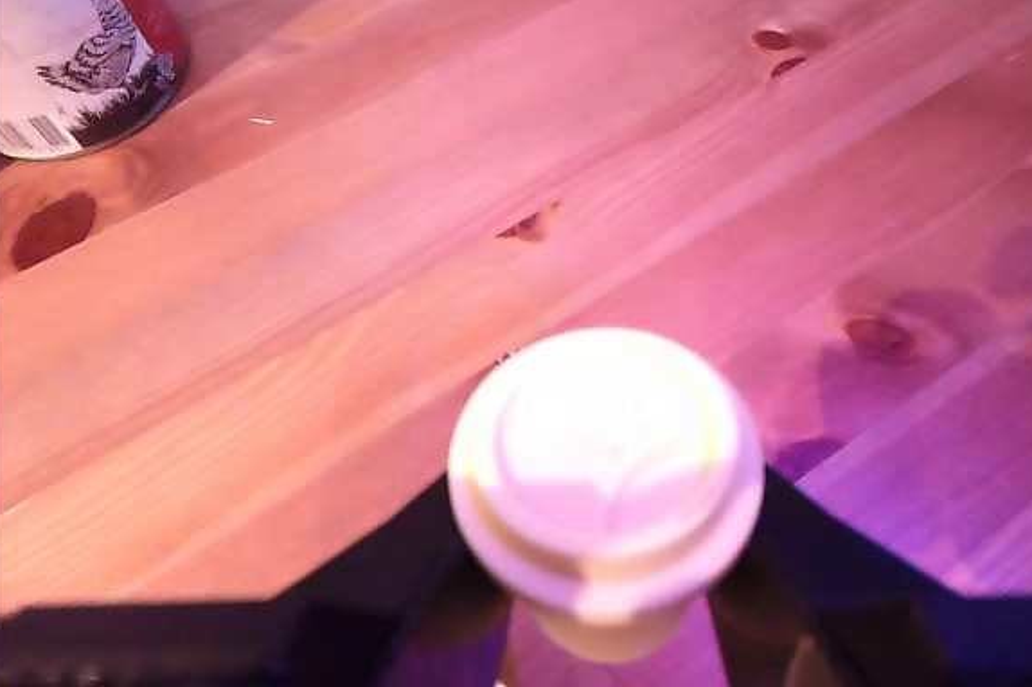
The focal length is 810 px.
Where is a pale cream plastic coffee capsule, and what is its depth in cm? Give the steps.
Location: (604, 481)
Opposite edges: (498, 580), (722, 375)
Size in pixels = sqrt((722 - 498)^2 + (580 - 375)^2) = 304 px
Actual size ≈ 3.2 cm
Depth = focal length * actual size / size in pixels = 810 * 3.2 / 304 = 8.5 cm
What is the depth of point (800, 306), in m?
0.295
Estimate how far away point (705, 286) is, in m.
0.302
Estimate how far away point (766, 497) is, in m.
0.097
